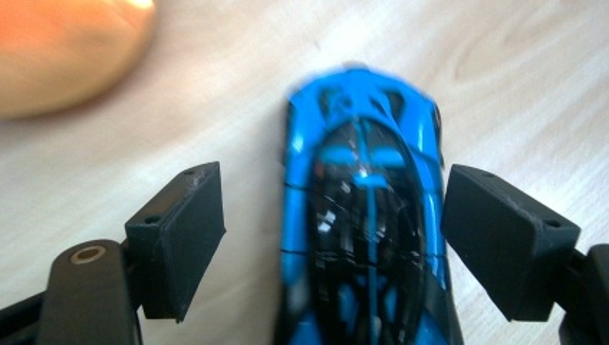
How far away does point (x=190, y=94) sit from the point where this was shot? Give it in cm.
Approx. 16.0 cm.
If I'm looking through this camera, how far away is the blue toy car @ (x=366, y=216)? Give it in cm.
Approx. 11.1 cm.
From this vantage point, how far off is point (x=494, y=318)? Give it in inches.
Approx. 5.1 in.
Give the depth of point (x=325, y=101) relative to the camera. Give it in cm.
Approx. 13.1 cm.
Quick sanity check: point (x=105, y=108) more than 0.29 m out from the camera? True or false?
False.
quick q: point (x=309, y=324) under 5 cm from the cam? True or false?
False.
